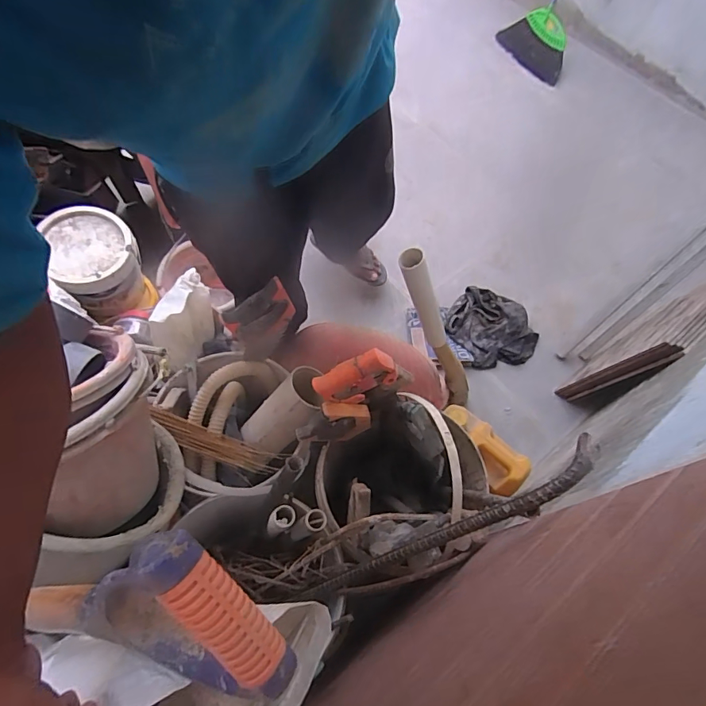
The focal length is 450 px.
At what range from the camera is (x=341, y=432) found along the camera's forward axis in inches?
29.32

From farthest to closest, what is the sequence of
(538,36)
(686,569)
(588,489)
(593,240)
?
(538,36), (593,240), (588,489), (686,569)

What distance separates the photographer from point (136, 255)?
1.049m

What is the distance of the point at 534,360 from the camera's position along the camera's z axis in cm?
129.7

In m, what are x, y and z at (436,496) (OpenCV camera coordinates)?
(0.178, 0.309, 0.942)

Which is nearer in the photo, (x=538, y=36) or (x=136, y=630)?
(x=136, y=630)

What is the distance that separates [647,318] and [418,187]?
2.731ft

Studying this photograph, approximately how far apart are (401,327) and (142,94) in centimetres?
113.2

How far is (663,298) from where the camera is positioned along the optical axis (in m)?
1.190

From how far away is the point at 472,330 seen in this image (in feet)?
4.347

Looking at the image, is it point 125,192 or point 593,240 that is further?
point 593,240

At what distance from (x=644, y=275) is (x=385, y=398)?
886 millimetres

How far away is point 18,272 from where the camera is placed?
286mm

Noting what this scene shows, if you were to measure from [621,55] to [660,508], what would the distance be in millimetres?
2231

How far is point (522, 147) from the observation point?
6.004ft

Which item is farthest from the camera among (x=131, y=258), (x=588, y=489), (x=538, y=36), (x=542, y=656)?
(x=538, y=36)

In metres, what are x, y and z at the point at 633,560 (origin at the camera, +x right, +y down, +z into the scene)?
(0.179, 0.133, 0.278)

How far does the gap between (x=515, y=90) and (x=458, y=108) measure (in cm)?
24.0

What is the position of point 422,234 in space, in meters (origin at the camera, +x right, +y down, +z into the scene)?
(0.229, -0.382, 1.521)

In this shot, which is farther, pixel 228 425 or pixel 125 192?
pixel 125 192

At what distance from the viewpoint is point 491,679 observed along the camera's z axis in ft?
0.913

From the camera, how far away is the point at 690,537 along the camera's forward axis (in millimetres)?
251

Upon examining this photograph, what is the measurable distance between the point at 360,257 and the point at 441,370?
18.11 inches
